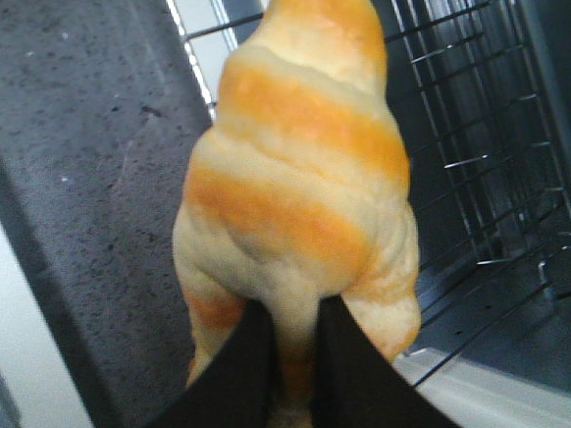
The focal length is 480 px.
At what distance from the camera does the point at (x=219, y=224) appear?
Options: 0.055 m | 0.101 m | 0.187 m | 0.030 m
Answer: 0.101 m
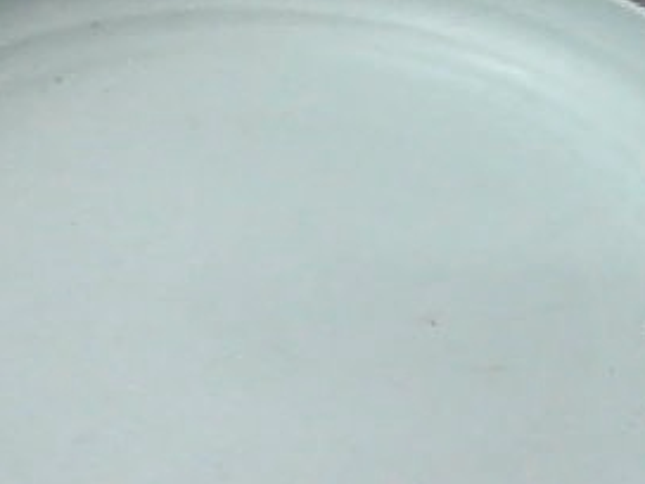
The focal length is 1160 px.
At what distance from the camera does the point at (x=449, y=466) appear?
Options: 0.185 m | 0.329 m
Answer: 0.185 m
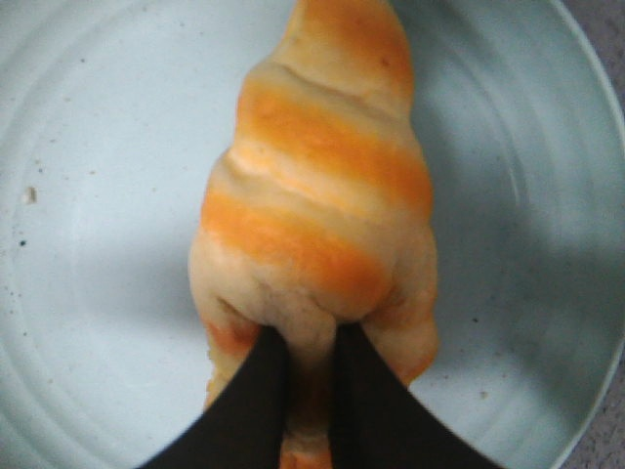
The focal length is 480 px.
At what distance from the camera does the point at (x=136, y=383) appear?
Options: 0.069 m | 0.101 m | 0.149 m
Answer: 0.149 m
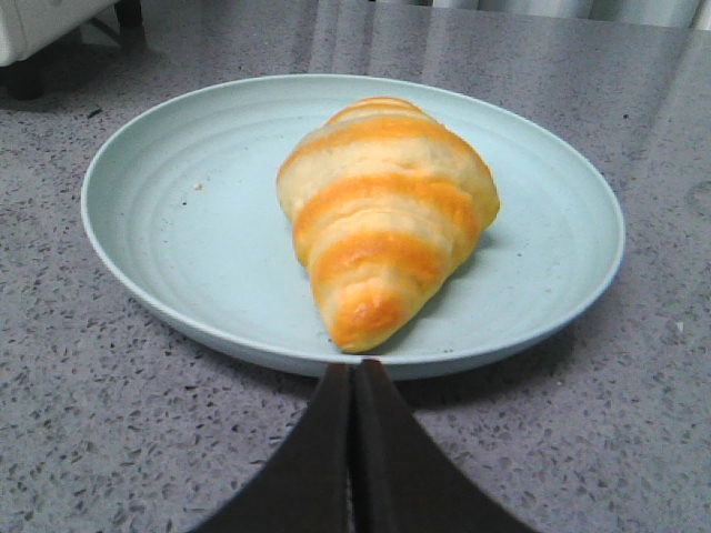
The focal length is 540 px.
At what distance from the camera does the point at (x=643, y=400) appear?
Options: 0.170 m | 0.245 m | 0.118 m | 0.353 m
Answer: 0.170 m
